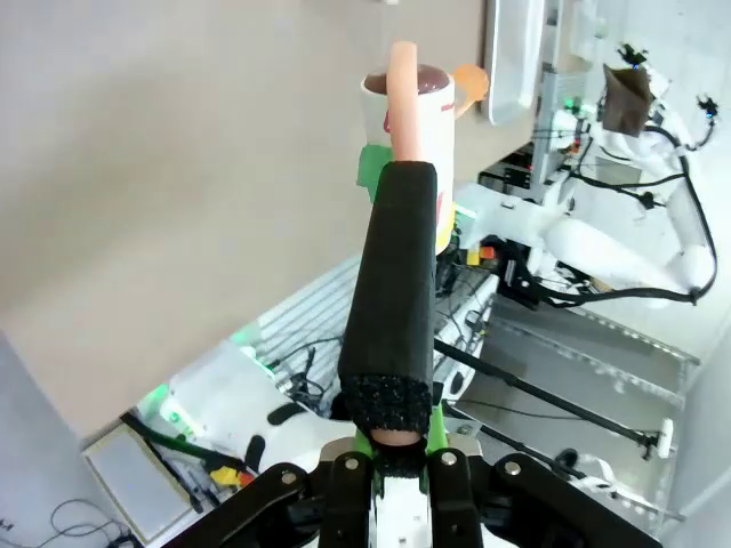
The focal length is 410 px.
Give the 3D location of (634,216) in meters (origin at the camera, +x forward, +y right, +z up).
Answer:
(3.215, 2.432, 0.580)

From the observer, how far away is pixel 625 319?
3.729 metres

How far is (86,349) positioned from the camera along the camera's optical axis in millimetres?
292

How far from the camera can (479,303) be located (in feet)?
4.397

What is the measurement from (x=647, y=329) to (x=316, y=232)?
4.330 m

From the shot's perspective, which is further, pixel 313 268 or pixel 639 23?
pixel 639 23

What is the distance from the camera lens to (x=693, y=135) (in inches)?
99.97

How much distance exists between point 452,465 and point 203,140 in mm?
320

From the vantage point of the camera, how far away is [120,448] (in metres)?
1.216

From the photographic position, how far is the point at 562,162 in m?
2.270

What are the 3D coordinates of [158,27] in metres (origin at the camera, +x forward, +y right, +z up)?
(0.240, -0.156, 0.188)

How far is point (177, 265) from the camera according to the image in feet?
1.137

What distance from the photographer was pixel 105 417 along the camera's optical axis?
0.326 meters

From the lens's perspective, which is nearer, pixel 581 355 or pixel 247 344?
pixel 247 344

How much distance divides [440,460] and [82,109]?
0.301 m

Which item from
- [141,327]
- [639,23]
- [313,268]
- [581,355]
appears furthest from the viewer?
[581,355]

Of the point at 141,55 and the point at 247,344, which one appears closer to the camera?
the point at 141,55

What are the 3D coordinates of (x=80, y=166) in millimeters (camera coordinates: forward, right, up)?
(240, -207, 82)

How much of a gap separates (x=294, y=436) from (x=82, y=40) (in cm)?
45.6

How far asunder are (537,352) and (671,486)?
1.825 metres

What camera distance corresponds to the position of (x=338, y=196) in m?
0.500

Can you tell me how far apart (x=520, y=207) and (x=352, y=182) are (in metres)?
0.648

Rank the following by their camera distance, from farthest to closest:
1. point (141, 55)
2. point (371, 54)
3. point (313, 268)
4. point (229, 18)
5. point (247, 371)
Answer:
point (247, 371) > point (313, 268) > point (371, 54) > point (229, 18) > point (141, 55)
